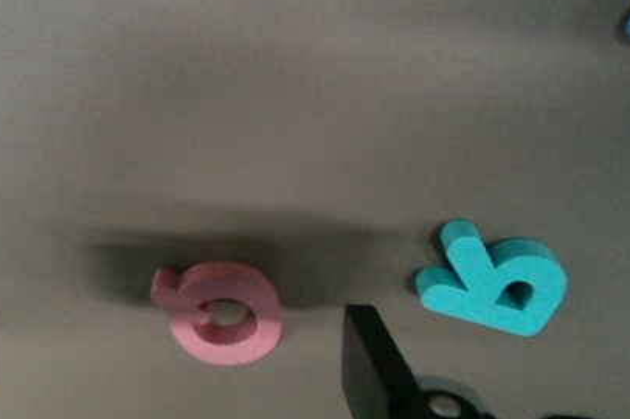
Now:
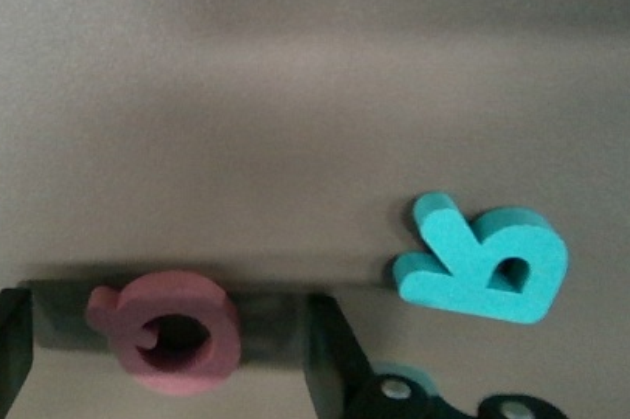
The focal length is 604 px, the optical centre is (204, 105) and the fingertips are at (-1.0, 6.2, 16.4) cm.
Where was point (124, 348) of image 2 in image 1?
[181, 321]
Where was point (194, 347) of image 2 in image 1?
[239, 325]
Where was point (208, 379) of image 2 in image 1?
[251, 353]
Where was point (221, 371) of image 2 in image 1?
[262, 348]
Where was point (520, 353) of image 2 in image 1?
[515, 357]
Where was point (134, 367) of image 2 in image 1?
[187, 338]
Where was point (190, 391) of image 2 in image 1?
[232, 362]
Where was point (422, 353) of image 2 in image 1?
[433, 349]
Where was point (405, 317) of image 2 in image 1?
[423, 319]
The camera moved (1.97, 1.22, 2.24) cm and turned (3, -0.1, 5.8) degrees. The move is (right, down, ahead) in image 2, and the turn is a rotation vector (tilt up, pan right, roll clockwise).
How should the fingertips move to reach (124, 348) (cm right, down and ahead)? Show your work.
In image 1: (181, 321)
Lens distortion: small
Without the rotation = (181, 321) rotated by (-3, 0.1, -5.8) degrees = (206, 359)
Shift in x = 206 - 124 = 82 px
Pixels from centre = 206 - 204 = 2 px
Depth = (focal length · move right - pixels from centre · move ahead) / shift = (604 · 1.97 - 2 · 2.24) / 82 = (1189.88 - 4.48) / 82 = 1185.4 / 82 = 14.5 cm
Right of the camera = (x - centre x) · depth / focal length = (124 - 204) · 14.5 / 604 = -1.9 cm
Down from the camera = (y - centre y) · depth / focal length = (348 - 105) · 14.5 / 604 = 5.8 cm
From the fingertips = (right, down, depth) - fingertips = (-1.9, 5.8, 14.5) - (-1.0, 6.2, 16.4) = (-0.9, -0.4, -1.9) cm
Would closing now pinch that exact spot? yes
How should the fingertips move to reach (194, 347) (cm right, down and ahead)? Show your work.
In image 1: (239, 325)
Lens distortion: small
Without the rotation = (239, 325) rotated by (-3, 0.1, -5.8) degrees = (265, 357)
Shift in x = 265 - 194 = 71 px
Pixels from centre = 265 - 204 = 61 px
Depth = (focal length · move right - pixels from centre · move ahead) / shift = (604 · 1.97 - 61 · 2.24) / 71 = (1189.88 - 136.64) / 71 = 1053.24 / 71 = 14.8 cm
Right of the camera = (x - centre x) · depth / focal length = (194 - 204) · 14.8 / 604 = -0.2 cm
Down from the camera = (y - centre y) · depth / focal length = (347 - 105) · 14.8 / 604 = 5.9 cm
From the fingertips = (right, down, depth) - fingertips = (-0.2, 5.9, 14.8) - (-1.0, 6.2, 16.4) = (0.8, -0.3, -1.6) cm
Would closing now pinch that exact spot? yes
